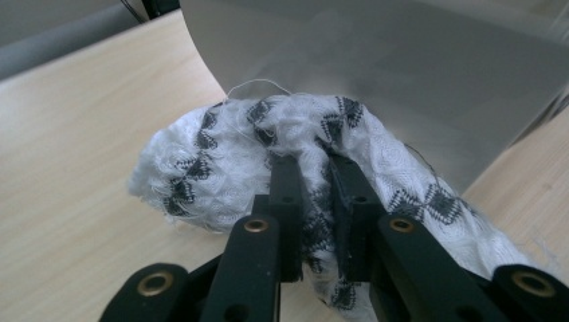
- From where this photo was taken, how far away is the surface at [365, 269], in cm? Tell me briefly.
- It's roughly 7.9 centimetres from the lens.
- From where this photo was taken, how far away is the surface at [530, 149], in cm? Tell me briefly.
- It's roughly 24.2 centimetres from the lens.
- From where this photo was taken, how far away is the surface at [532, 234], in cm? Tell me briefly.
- It's roughly 20.2 centimetres from the lens.
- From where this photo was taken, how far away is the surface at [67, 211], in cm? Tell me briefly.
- It's roughly 23.1 centimetres from the lens.
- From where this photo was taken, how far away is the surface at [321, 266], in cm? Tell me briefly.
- It's roughly 8.8 centimetres from the lens.
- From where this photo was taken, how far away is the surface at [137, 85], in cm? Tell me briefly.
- It's roughly 31.7 centimetres from the lens.
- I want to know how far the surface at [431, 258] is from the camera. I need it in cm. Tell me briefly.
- 5.9 centimetres or so.
